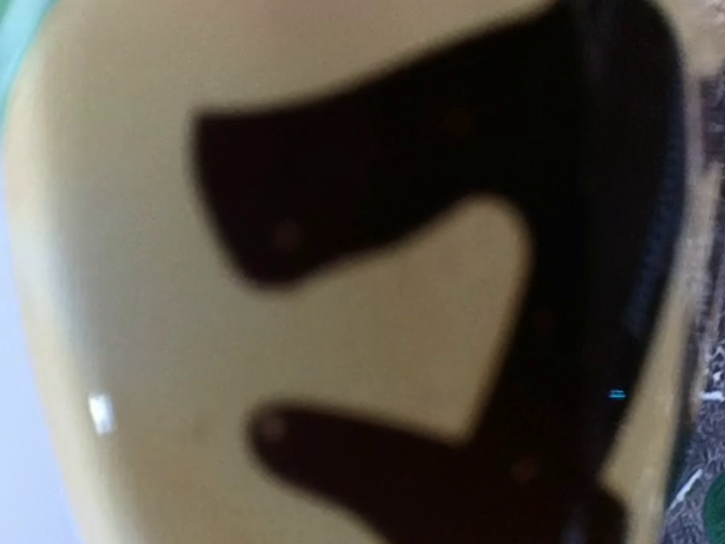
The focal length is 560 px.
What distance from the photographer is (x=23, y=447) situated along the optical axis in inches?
20.09

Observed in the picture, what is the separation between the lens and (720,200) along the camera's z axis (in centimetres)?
32.2

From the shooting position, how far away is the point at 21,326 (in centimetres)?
54.1

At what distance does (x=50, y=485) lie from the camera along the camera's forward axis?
0.51m

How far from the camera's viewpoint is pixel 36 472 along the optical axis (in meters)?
0.51
